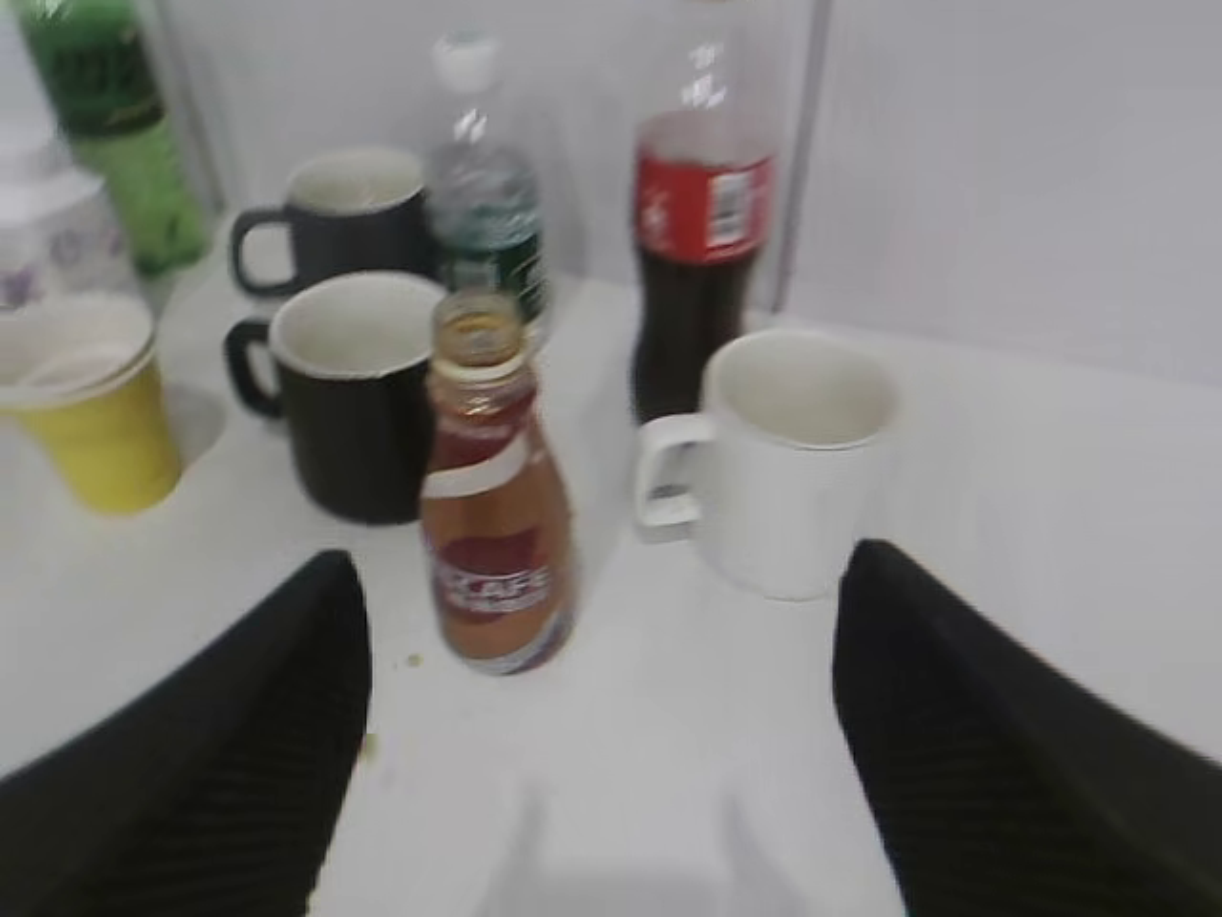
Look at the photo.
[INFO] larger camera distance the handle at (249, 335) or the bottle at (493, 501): The handle
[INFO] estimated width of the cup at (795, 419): 8.5 centimeters
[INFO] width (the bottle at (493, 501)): 4.4 centimeters
